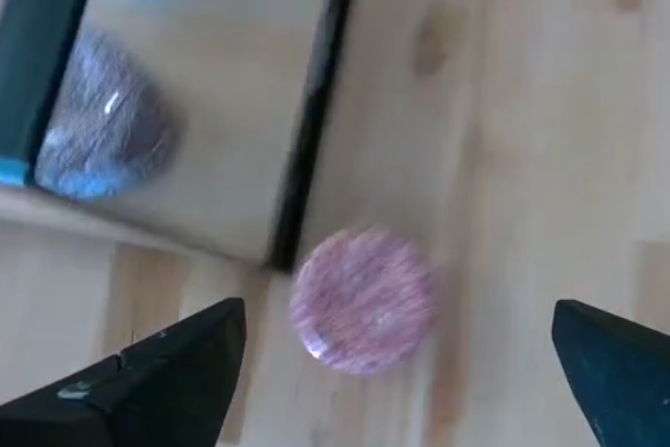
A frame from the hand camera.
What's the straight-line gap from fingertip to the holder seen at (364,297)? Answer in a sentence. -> The holder seen at (364,297) sits 8.7 cm from the gripper's fingertips.
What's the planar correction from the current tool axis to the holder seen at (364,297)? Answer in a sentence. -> The alignment correction needed for the holder seen at (364,297) in gripper coordinates is 0.9 cm to the left and 3.1 cm down.
